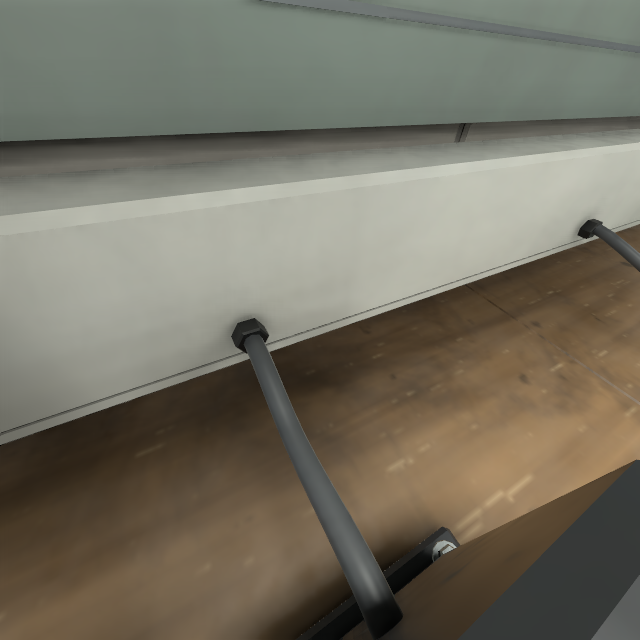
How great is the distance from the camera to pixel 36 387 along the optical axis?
143 mm

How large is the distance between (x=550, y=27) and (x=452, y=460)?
0.333 meters

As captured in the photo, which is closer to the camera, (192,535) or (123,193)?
(123,193)

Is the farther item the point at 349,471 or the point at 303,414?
the point at 303,414

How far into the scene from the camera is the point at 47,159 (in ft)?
0.459

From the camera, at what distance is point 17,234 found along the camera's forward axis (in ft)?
0.338

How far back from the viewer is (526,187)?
0.234 meters

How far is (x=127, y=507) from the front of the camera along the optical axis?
19.4 centimetres

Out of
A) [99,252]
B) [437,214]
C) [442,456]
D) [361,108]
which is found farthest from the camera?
[442,456]

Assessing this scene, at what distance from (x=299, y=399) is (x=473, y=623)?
8.59 inches

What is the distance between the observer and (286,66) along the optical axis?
148 millimetres

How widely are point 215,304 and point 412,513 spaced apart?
0.641 ft

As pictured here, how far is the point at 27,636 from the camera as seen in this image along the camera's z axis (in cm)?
15.0

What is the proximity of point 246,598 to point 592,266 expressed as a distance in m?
0.634

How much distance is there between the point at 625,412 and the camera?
10.54 inches

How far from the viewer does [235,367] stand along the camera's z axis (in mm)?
284

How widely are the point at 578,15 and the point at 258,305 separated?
12.61 inches

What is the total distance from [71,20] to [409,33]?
0.548 ft

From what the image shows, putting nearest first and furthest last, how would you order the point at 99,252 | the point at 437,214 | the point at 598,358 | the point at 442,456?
the point at 99,252 → the point at 437,214 → the point at 442,456 → the point at 598,358

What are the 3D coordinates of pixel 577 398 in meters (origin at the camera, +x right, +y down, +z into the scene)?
(0.252, 0.077, 0.277)

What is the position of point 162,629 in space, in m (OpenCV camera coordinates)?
(-0.086, 0.169, 0.154)

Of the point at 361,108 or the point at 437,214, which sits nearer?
the point at 361,108

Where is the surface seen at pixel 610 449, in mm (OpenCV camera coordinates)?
(247, 110, 241)
